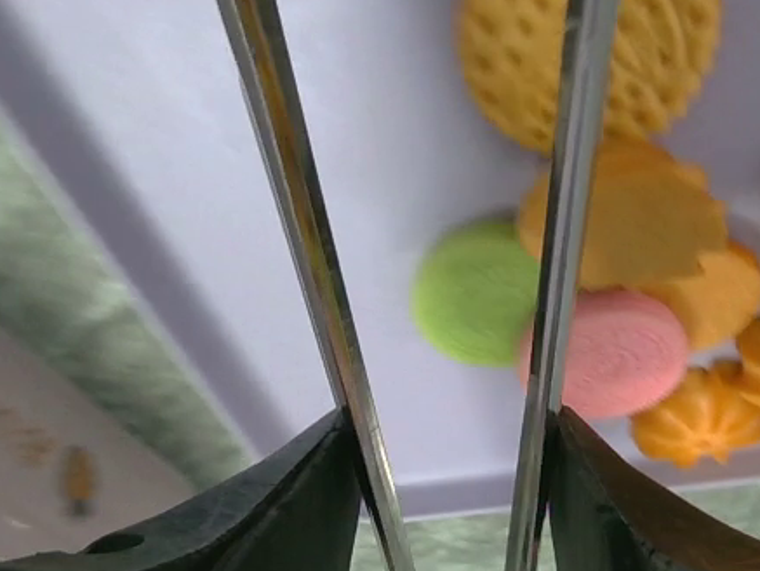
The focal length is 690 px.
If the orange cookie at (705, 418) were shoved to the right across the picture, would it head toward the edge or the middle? the edge
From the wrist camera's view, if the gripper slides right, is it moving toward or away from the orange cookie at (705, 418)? toward
